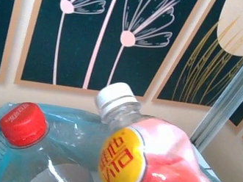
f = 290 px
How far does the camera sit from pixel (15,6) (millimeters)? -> 489 mm.
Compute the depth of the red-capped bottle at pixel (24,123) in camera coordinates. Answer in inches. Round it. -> 8 in.
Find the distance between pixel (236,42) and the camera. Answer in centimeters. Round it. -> 75 cm.
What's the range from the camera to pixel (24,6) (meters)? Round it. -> 0.49 m.
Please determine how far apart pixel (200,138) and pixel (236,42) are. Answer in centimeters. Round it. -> 31 cm.
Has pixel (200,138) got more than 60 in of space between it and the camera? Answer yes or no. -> No.
